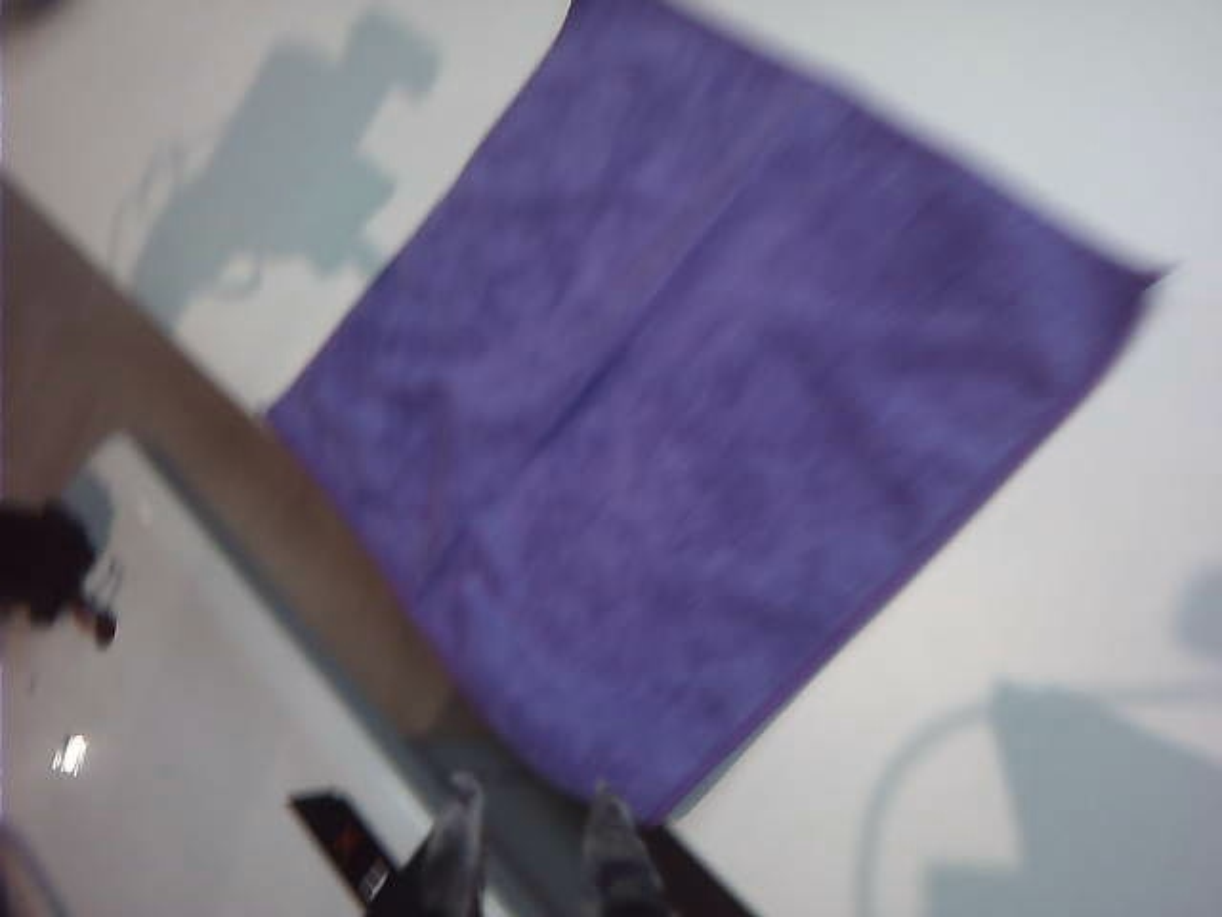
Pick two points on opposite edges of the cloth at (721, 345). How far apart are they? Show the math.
Real span ≈ 29.2 cm
Edges: (465, 686), (890, 122)
Apparent span = √((890 − 465)² + (686 − 122)²) = 706 px
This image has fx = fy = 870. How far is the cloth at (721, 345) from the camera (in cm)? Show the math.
Distance from the camera = focal length × real span / apparent span = 870 × 29.2 / 706 = 36.0 cm
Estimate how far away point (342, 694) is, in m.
0.422
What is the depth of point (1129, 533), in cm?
28.0
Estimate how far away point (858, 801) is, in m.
0.297
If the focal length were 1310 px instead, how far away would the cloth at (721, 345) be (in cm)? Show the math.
Distance from the camera = focal length × real span / apparent span = 1310 × 29.2 / 706 = 54.2 cm
